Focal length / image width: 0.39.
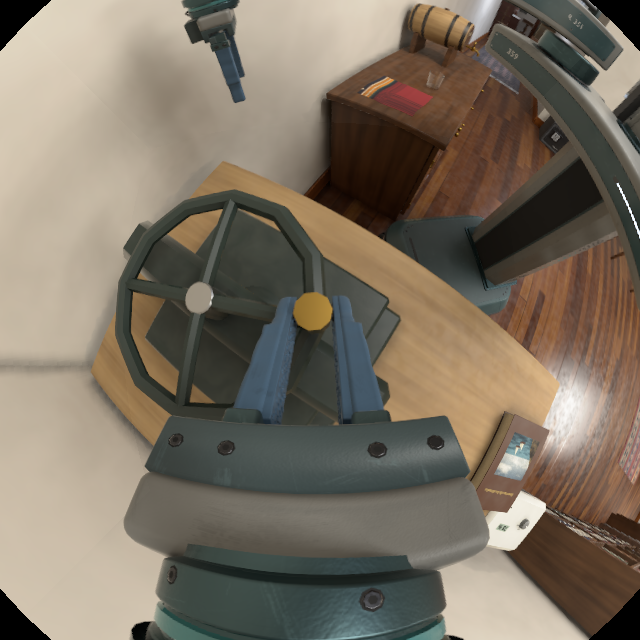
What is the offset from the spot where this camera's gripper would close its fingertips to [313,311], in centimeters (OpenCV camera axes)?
(0.0, 0.4, -2.9)

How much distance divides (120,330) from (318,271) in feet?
0.65

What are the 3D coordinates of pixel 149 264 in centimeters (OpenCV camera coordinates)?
(-20.3, -6.6, 24.7)

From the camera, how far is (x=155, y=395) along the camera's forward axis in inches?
7.10

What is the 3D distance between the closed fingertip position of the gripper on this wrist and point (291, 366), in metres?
0.05

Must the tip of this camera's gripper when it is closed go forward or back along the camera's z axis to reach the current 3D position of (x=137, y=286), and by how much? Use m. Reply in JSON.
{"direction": "forward", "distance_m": 0.027}

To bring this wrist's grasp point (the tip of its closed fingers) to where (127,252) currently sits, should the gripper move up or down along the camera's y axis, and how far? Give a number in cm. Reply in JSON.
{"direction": "up", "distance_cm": 7.9}

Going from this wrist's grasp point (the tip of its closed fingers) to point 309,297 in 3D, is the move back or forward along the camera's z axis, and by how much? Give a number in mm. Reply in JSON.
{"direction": "back", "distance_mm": 28}

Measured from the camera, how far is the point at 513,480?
34.3 centimetres

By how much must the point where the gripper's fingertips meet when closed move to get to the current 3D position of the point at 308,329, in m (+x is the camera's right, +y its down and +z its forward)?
(-0.003, 0.013, -0.030)

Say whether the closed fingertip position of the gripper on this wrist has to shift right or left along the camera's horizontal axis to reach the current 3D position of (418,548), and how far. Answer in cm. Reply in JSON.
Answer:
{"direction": "right", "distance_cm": 2.2}

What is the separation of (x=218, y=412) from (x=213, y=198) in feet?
0.62

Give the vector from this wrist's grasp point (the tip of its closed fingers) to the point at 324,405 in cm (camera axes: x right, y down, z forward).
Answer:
(0.8, 8.8, 5.7)

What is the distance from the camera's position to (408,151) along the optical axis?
72.0cm

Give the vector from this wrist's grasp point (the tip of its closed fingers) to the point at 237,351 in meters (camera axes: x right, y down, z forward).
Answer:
(-0.078, 0.039, 0.071)

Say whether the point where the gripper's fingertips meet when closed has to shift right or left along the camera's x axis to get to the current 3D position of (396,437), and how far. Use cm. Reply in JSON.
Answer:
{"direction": "right", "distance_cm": 2.3}

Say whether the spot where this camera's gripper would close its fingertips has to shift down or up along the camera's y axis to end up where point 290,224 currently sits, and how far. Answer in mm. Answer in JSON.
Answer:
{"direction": "up", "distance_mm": 70}

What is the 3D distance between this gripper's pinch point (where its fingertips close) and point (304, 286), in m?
0.03

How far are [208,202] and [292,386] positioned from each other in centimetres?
18.1

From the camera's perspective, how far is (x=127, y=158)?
0.30 m
